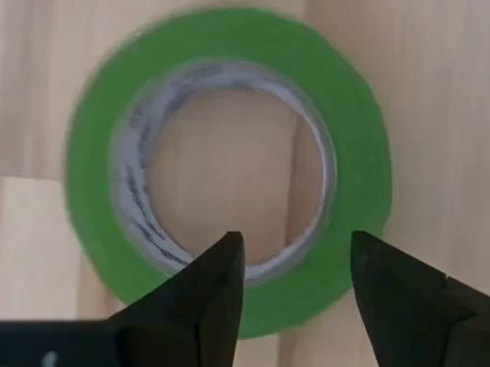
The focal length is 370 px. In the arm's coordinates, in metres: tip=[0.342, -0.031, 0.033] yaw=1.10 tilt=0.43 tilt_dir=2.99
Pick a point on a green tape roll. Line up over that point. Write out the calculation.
Green tape roll: at (230, 165)
Spot straight below the gripper: (304, 243)
Offset right in the picture ≈ -0.032 m
Offset up in the picture ≈ 0.031 m
Picture right, in the arm's axes = (cos(yaw), sin(yaw)) = (cos(1.10), sin(1.10)) = (0.454, 0.891)
Picture up, in the arm's axes = (-sin(yaw), cos(yaw)) = (-0.891, 0.454)
Move = offset right · picture right + offset up · picture up = -0.032 · (0.454, 0.891) + 0.031 · (-0.891, 0.454) = (-0.042, -0.014) m
Goal = tip + move = (0.342, -0.031) + (-0.042, -0.014) = (0.300, -0.045) m
Length of the move = √((-0.042)² + (-0.014)²) = 0.044 m
Lined up before moving (within 0.02 m)? 0.044 ≥ 0.02, so no
